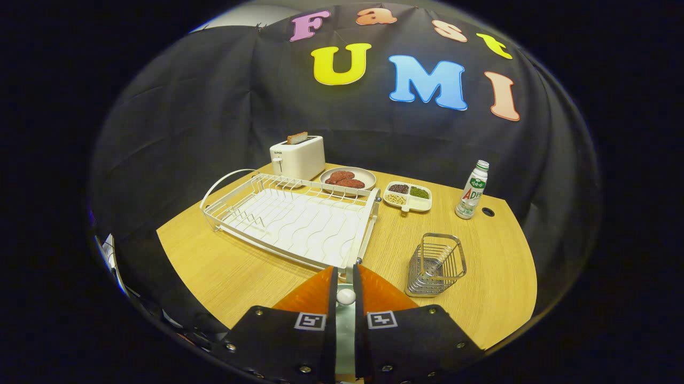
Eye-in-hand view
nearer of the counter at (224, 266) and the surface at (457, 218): The counter at (224, 266)
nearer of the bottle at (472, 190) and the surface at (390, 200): The bottle at (472, 190)
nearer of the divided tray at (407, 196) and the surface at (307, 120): The divided tray at (407, 196)
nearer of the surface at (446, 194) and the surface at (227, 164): The surface at (446, 194)
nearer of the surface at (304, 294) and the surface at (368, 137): The surface at (304, 294)
